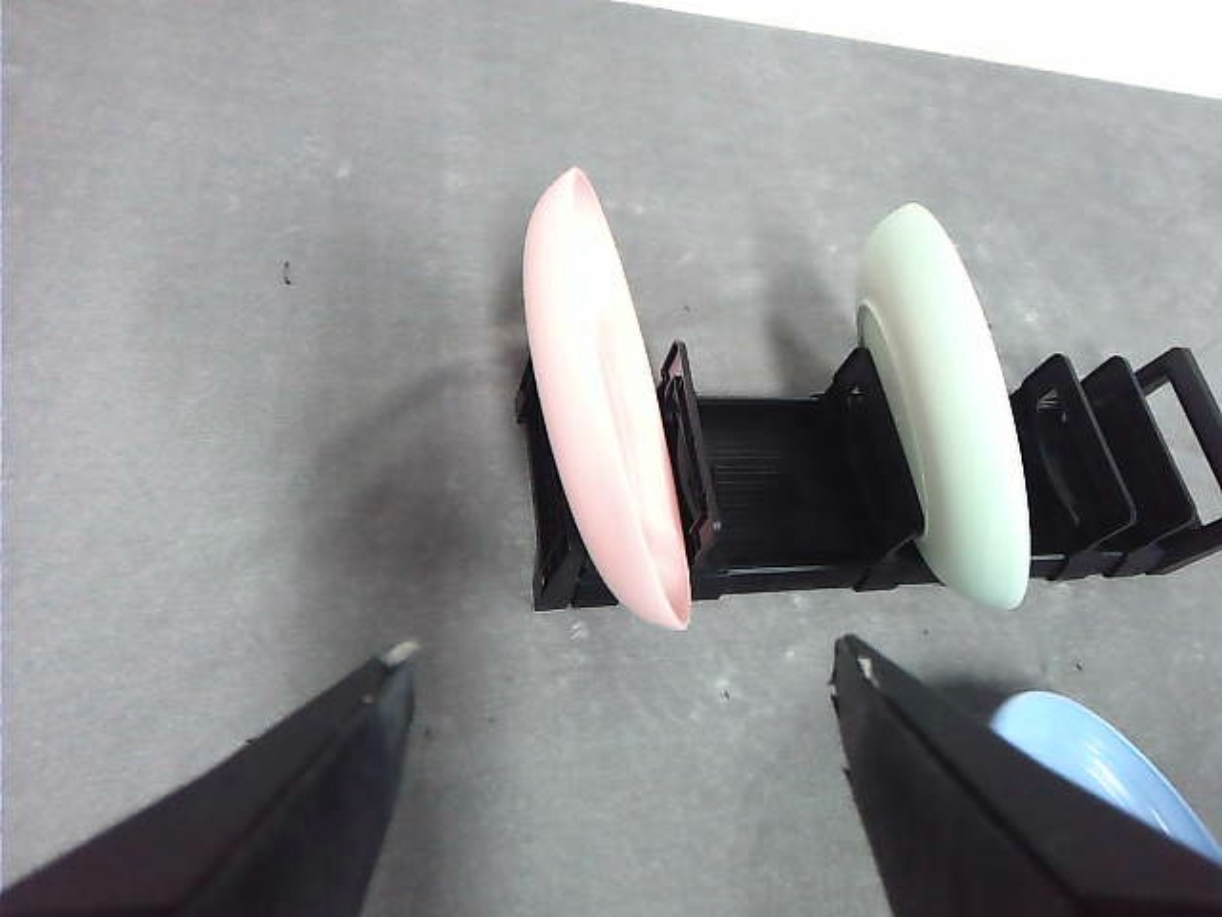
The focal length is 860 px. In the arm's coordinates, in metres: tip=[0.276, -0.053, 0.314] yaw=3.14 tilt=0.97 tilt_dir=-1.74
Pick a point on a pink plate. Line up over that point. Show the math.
Pink plate: at (587, 348)
Spot straight below the gripper: (463, 915)
Offset right in the picture ≈ 0.010 m
Offset up in the picture ≈ 0.147 m
Picture right, in the arm's axes = (cos(yaw), sin(yaw)) = (cos(3.14), sin(3.14)) = (-1.000, 0.002)
Picture up, in the arm's axes = (-sin(yaw), cos(yaw)) = (-0.002, -1.000)
Move = offset right * picture right + offset up * picture up = 0.010 * (-1.000, 0.002) + 0.147 * (-0.002, -1.000) = (-0.010, -0.147) m
Target = tip + move = (0.276, -0.053) + (-0.010, -0.147) = (0.266, -0.200) m
Length of the move = sqrt((-0.010)^2 + (-0.147)^2) = 0.147 m
Lined up already (within 0.02 m)? 0.147 >= 0.02, so no
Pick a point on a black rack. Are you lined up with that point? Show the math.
Black rack: at (795, 488)
Spot straight below the gripper: (463, 915)
Offset right in the picture ≈ 0.163 m
Offset up in the picture ≈ 0.216 m
Picture right, in the arm's axes = (cos(yaw), sin(yaw)) = (cos(3.14), sin(3.14)) = (-1.000, 0.002)
Picture up, in the arm's axes = (-sin(yaw), cos(yaw)) = (-0.002, -1.000)
Move = offset right * picture right + offset up * picture up = 0.163 * (-1.000, 0.002) + 0.216 * (-0.002, -1.000) = (-0.163, -0.216) m
Target = tip + move = (0.276, -0.053) + (-0.163, -0.216) = (0.113, -0.269) m
Length of the move = sqrt((-0.163)^2 + (-0.216)^2) = 0.271 m
Lined up (within 0.02 m)? 0.271 >= 0.02, so no
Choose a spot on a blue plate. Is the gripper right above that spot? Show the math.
Blue plate: at (1072, 740)
Spot straight below the gripper: (463, 915)
Offset right in the picture ≈ 0.299 m
Offset up in the picture ≈ 0.083 m
Picture right, in the arm's axes = (cos(yaw), sin(yaw)) = (cos(3.14), sin(3.14)) = (-1.000, 0.002)
Picture up, in the arm's axes = (-sin(yaw), cos(yaw)) = (-0.002, -1.000)
Move = offset right * picture right + offset up * picture up = 0.299 * (-1.000, 0.002) + 0.083 * (-0.002, -1.000) = (-0.299, -0.082) m
Target = tip + move = (0.276, -0.053) + (-0.299, -0.082) = (-0.023, -0.135) m
Length of the move = sqrt((-0.299)^2 + (-0.082)^2) = 0.310 m
Lined up (within 0.02 m)? 0.310 >= 0.02, so no
